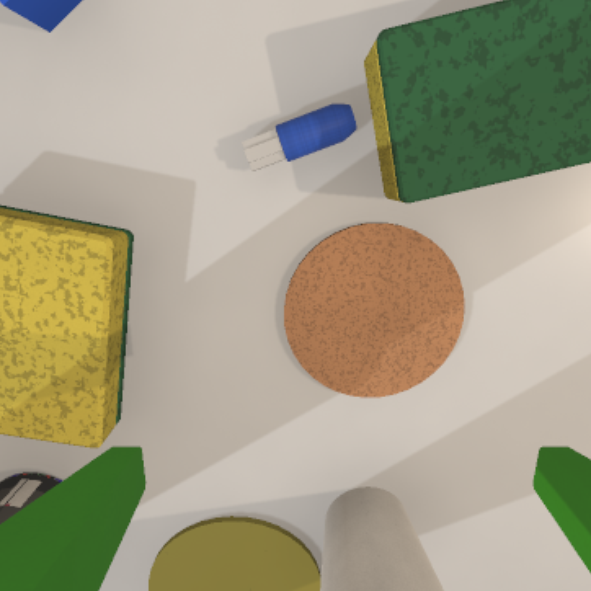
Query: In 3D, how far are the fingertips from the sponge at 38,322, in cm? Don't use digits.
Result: Fifteen centimetres.
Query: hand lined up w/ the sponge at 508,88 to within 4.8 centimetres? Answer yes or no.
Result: No.
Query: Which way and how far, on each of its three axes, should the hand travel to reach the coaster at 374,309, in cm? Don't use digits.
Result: Two centimetres to the right, one centimetre up, eleven centimetres forward.
